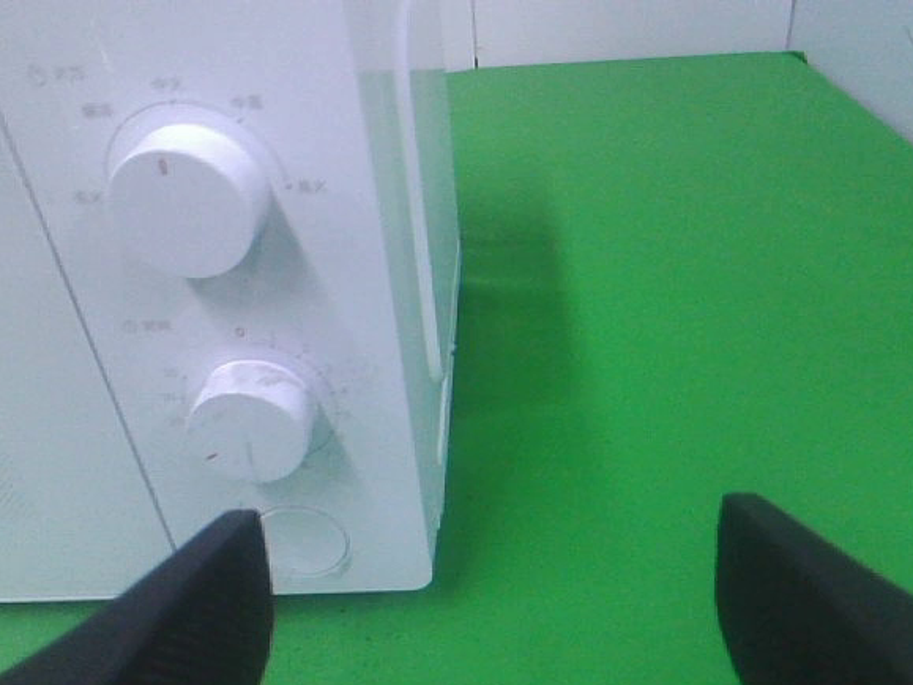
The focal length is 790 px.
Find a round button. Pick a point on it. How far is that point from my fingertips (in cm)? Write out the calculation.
Where the fingertips would meet: at (481, 556), depth ≈ 12.0 cm
Round button: at (186, 193), depth ≈ 19.8 cm
Forward = object depth - fingertip depth = 19.8 - 12.0 = 7.8 cm
Right of the fingertips ≈ -7.3 cm
Down from the fingertips ≈ -7.1 cm
Distance = sqrt(forward^2 + right^2 + down^2) = sqrt(7.8^2 + (-7.3)^2 + (-7.1)^2) = 12.8 cm
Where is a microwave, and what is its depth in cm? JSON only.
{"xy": [218, 256], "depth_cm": 20.8}
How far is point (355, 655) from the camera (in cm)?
29.3
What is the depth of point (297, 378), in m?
0.246
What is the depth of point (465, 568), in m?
0.328
